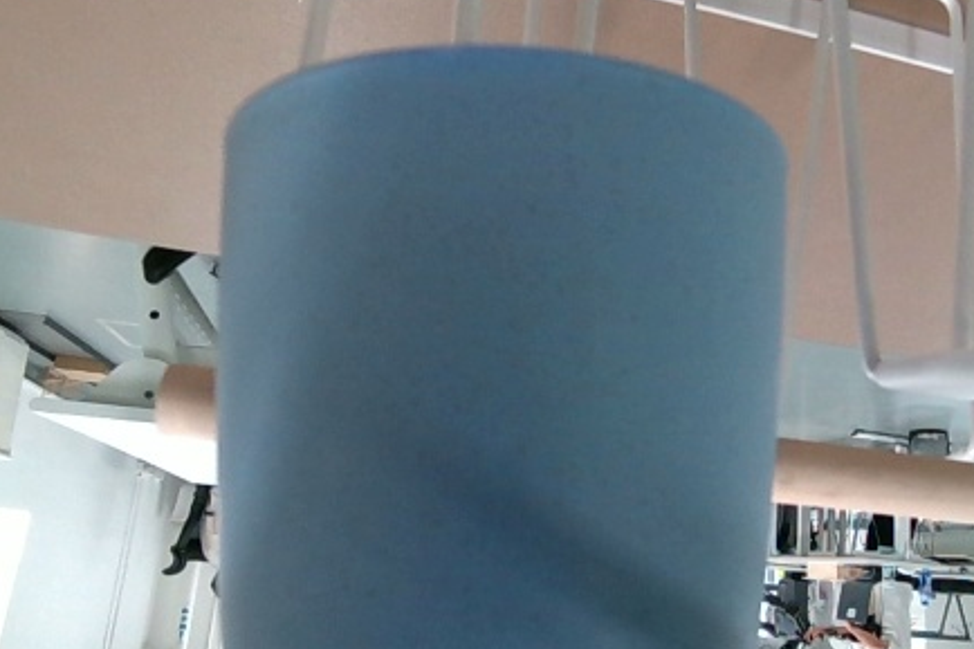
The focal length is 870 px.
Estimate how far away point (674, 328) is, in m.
0.085
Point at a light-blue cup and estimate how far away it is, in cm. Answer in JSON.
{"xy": [501, 281], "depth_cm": 7.9}
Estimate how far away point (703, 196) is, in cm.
8.6
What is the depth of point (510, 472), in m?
0.080
